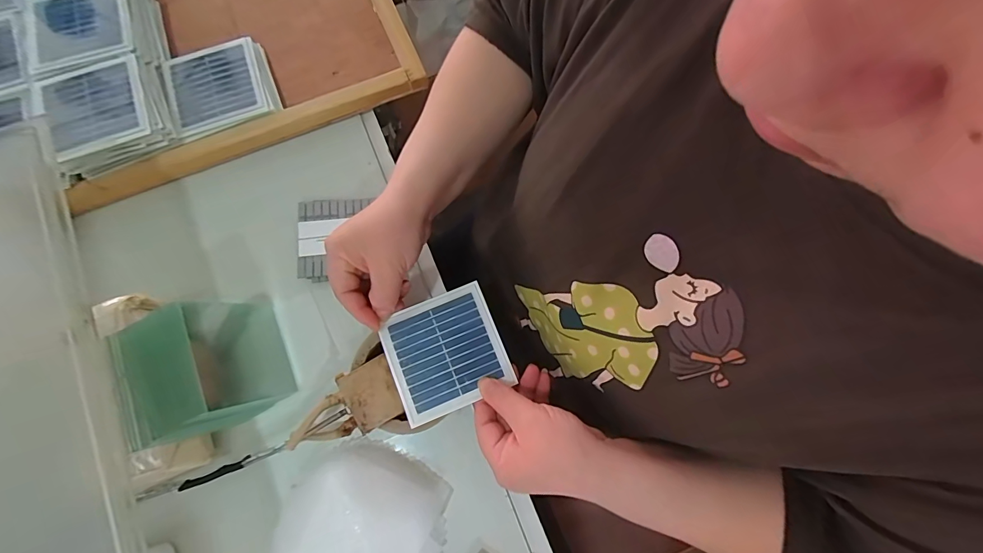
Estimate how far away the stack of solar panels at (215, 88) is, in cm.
43.8
